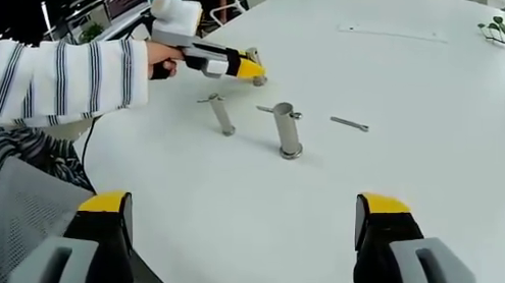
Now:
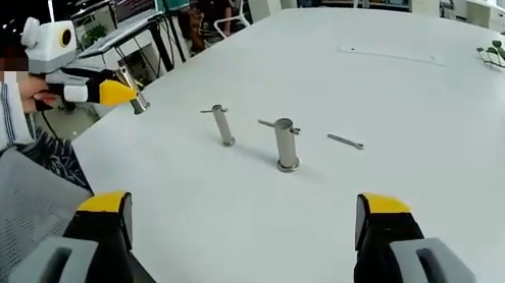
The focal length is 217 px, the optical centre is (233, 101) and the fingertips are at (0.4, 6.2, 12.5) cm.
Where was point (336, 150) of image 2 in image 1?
[339, 133]
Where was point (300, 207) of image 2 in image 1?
[304, 195]
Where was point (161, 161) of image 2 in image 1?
[161, 154]
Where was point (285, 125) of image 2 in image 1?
[284, 110]
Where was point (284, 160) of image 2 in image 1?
[286, 146]
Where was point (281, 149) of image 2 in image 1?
[282, 135]
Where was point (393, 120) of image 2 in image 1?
[396, 99]
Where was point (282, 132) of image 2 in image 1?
[282, 118]
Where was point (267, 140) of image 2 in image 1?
[267, 127]
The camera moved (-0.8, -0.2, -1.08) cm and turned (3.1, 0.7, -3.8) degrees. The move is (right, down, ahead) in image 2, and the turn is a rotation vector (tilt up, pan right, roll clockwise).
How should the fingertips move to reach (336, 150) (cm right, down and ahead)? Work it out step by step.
Match in image 1: (339, 133)
Lens distortion: too large to triangulate
Estimated depth ~ 24.2 cm
Right of the camera ~ 12.7 cm
Down from the camera ~ 6.0 cm
Offset = (right, down, depth) - fingertips = (12.7, 6.0, 24.2) - (0.4, 6.2, 12.5) = (12.3, -0.2, 11.7) cm
If I closed now, would that point be between the fingertips? no
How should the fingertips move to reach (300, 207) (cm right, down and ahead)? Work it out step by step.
Match in image 1: (304, 195)
Lens distortion: too large to triangulate
Estimated depth ~ 19.3 cm
Right of the camera ~ 6.8 cm
Down from the camera ~ 10.7 cm
Offset = (right, down, depth) - fingertips = (6.8, 10.7, 19.3) - (0.4, 6.2, 12.5) = (6.4, 4.5, 6.8) cm
If I closed now, would that point be between the fingertips? no
